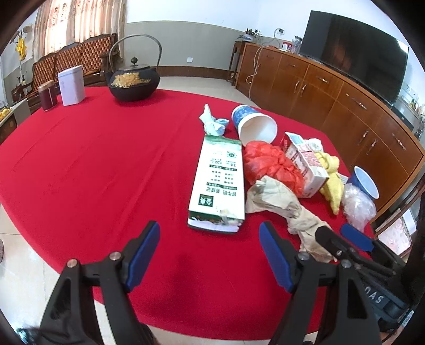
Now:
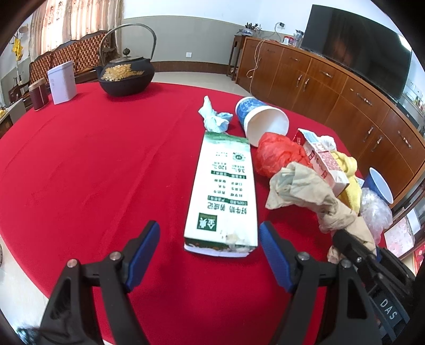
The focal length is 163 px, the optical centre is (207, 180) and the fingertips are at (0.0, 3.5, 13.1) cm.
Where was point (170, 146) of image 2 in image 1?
[175, 146]
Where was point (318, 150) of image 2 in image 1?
[301, 150]
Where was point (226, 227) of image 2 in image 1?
[220, 204]
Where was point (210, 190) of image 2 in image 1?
[208, 178]
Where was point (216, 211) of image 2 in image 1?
[213, 193]
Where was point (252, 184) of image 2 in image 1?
[241, 175]
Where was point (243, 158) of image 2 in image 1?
[235, 155]
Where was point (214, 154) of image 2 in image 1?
[212, 152]
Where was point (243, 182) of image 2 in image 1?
[234, 173]
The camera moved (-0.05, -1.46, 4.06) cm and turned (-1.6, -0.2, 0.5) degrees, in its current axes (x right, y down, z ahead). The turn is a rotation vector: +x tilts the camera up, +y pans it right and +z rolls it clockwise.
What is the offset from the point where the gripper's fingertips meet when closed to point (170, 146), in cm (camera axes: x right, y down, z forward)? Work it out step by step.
Same point in image 1: (175, 146)
Lens distortion: small
Corrected for the turn = (175, 146) rotated by (1.6, 0.2, -0.5) degrees = (175, 142)
Parallax in x = 175 - 170 = 5 px, too small to triangulate
Estimated depth ~ 21.3 cm
Right of the camera ~ -5.0 cm
Down from the camera ~ -4.6 cm
From the fingertips = (right, down, depth) - fingertips = (-5.0, -4.6, 21.3) - (0.0, 3.5, 13.1) = (-5.0, -8.1, 8.2) cm
Would the fingertips close on that exact spot? no
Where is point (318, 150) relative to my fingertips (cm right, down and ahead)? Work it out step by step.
Same point in image 1: (301, 150)
Lens distortion: too large to triangulate
Estimated depth ~ 18.1 cm
Right of the camera ~ 15.1 cm
Down from the camera ~ -4.1 cm
From the fingertips = (right, down, depth) - fingertips = (15.1, -4.1, 18.1) - (0.0, 3.5, 13.1) = (15.1, -7.6, 5.0) cm
Would the fingertips close on that exact spot? no
